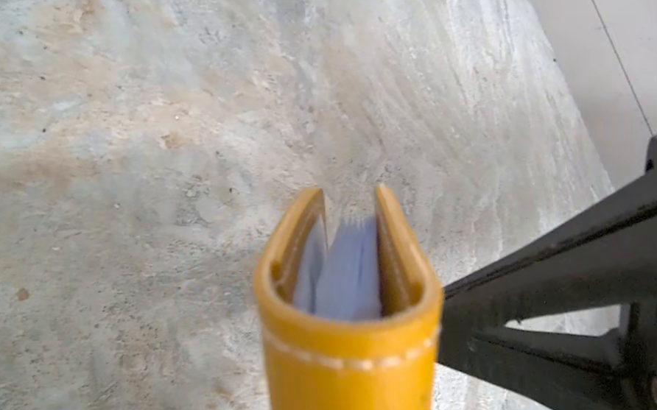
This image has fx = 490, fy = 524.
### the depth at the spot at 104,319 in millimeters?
Maybe 179mm.

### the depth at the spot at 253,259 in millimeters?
Maybe 229mm.

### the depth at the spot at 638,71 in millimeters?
Maybe 615mm.

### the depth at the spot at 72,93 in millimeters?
Maybe 210mm.

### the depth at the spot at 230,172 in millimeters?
Maybe 242mm.

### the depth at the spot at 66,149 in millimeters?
Maybe 198mm.

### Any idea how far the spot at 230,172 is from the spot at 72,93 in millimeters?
That's roughly 69mm.

